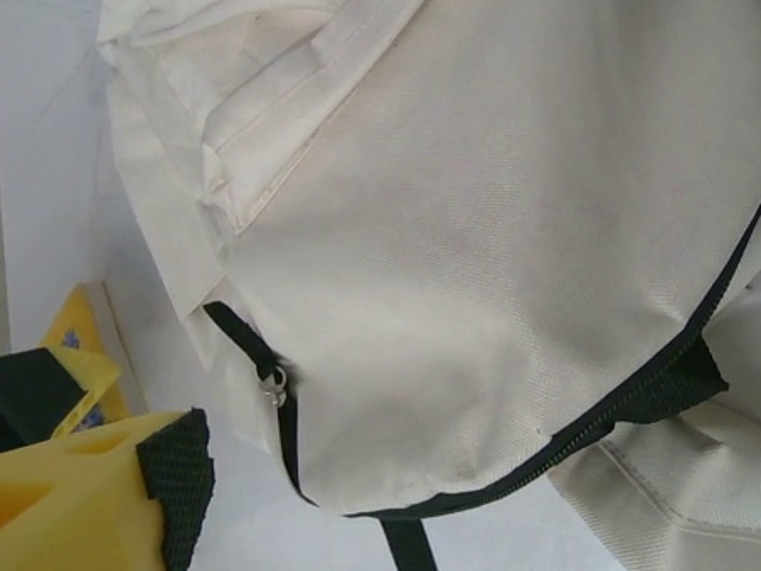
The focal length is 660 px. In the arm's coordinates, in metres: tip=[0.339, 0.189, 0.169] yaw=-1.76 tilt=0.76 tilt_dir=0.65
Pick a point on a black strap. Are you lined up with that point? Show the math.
Black strap: at (408, 543)
Spot straight below the gripper: (684, 354)
Error right in the picture ≈ -0.152 m
Error up in the picture ≈ -0.118 m
Picture right, in the arm's axes = (cos(yaw), sin(yaw)) = (cos(-1.76), sin(-1.76)) = (-0.188, -0.982)
Picture up, in the arm's axes = (-sin(yaw), cos(yaw)) = (0.982, -0.188)
Move = error right × picture right + error up × picture up = -0.152 × (-0.188, -0.982) + (-0.118) × (0.982, -0.188) = (-0.087, 0.171) m
Target = tip + move = (0.339, 0.189) + (-0.087, 0.171) = (0.252, 0.360) m
Distance to move = √((-0.087)² + 0.171²) = 0.192 m
Lined up (within 0.02 m)? 0.192 ≥ 0.02, so no
